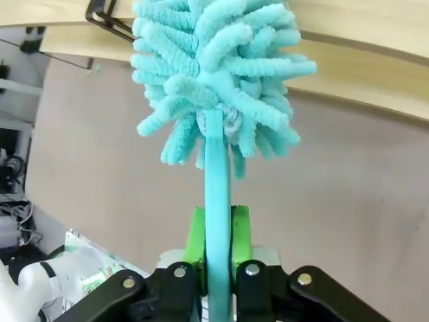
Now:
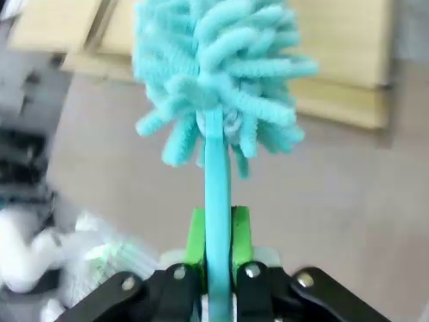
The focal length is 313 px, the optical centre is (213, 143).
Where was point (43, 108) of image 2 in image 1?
[16, 100]
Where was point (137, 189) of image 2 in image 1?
[146, 207]
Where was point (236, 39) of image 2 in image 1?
moved
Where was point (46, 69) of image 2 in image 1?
[16, 57]
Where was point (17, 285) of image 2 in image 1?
out of view
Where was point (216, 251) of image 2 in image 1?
moved
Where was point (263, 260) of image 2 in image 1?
on the gripper
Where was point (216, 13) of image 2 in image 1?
moved
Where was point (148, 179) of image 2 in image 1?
[160, 195]
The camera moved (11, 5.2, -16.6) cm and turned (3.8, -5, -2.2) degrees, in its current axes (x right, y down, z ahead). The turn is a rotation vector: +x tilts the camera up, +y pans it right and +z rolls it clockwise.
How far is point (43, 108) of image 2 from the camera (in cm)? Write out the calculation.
Same point in image 1: (16, 100)
Lens distortion: too large to triangulate
Estimated depth ≈ 258.1 cm
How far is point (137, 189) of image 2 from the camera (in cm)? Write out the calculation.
Same point in image 1: (146, 207)
Lens distortion: small
Without the rotation = (146, 207) rotated by (-3.8, 5, 2.2) degrees = (171, 226)
Shift in y = 226 - 189 = 37 px
Pixels from centre = 226 - 143 = 83 px
Depth = (focal length * move down - pixels from centre * move ahead) / shift = (313 * 5.2 - 83 * (-16.6)) / 37 = (1627.6 - (-1377.8)) / 37 = 3005.4 / 37 = 81.2 cm
